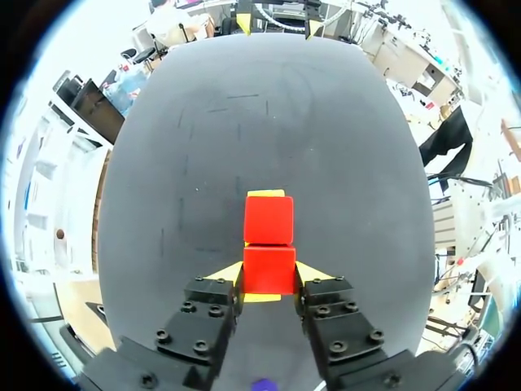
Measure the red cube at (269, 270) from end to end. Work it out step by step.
Actual span ≈ 3.1 cm
Opposite edges: (242, 270), (295, 270)
Span in pixels = 295 − 242 = 53 px
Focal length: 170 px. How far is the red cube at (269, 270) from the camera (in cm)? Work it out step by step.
Depth = focal length × actual span / span in pixels = 170 × 3.1 / 53 = 9.9 cm
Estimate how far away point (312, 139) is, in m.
0.259
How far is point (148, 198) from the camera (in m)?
0.229
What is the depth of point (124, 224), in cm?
21.6
